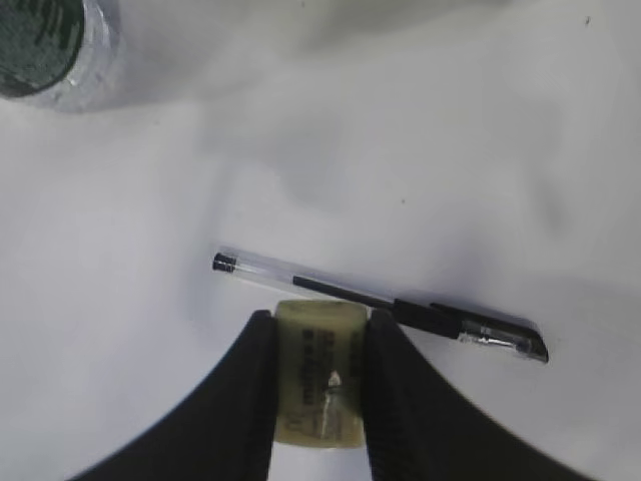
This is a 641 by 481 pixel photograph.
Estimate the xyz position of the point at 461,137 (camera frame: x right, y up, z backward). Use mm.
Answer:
(62, 37, -221)

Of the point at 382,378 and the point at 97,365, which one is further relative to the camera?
the point at 97,365

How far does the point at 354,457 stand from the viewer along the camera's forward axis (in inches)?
8.72

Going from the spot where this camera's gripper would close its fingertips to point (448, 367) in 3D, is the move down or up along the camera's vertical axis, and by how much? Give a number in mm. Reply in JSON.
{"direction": "down", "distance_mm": 39}

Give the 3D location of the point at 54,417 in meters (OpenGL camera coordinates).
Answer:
(-0.127, -0.093, -0.234)

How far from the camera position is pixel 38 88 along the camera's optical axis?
193mm

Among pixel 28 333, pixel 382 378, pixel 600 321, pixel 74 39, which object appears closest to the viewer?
pixel 382 378

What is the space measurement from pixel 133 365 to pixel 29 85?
0.128 meters

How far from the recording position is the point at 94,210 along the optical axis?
234 millimetres

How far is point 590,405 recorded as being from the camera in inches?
8.44

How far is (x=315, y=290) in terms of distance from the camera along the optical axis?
8.75 inches

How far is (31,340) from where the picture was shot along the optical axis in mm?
236

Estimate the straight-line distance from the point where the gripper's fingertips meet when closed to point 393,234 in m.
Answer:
0.109

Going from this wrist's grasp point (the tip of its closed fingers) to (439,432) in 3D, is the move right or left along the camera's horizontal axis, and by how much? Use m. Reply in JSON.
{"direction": "right", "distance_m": 0.017}

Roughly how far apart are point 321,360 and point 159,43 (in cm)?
18.6

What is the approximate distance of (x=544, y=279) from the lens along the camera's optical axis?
0.217m

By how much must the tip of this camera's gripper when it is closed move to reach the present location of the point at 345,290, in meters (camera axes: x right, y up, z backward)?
(0.011, -0.006, -0.101)

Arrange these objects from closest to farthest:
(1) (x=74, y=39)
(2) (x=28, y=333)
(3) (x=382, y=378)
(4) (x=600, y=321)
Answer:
(3) (x=382, y=378) → (1) (x=74, y=39) → (4) (x=600, y=321) → (2) (x=28, y=333)

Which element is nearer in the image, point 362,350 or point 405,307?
point 362,350

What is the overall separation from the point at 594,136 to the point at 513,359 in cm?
10.4

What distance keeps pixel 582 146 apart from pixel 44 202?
248 mm

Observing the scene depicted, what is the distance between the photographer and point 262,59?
22.9 centimetres

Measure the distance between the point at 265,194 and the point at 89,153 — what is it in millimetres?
86

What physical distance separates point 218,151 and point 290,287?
0.071 meters

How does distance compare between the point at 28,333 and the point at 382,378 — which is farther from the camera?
the point at 28,333

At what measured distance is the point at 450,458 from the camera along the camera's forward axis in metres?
0.062

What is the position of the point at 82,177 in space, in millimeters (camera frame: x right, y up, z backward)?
(-114, 20, -234)
